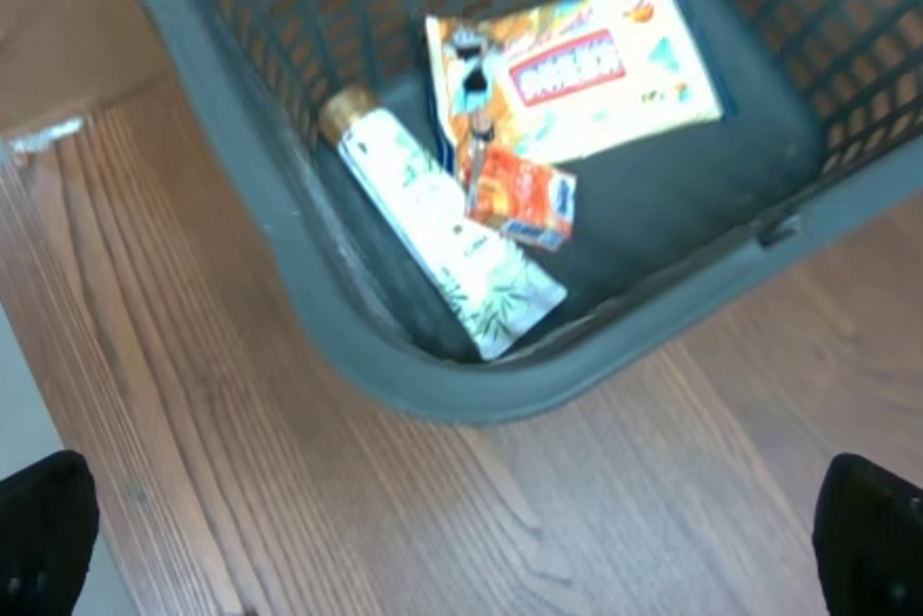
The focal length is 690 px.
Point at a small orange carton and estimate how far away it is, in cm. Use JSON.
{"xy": [524, 190], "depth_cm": 47.3}
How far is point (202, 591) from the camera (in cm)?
46.1
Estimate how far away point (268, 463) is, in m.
0.487
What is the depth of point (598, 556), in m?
0.077
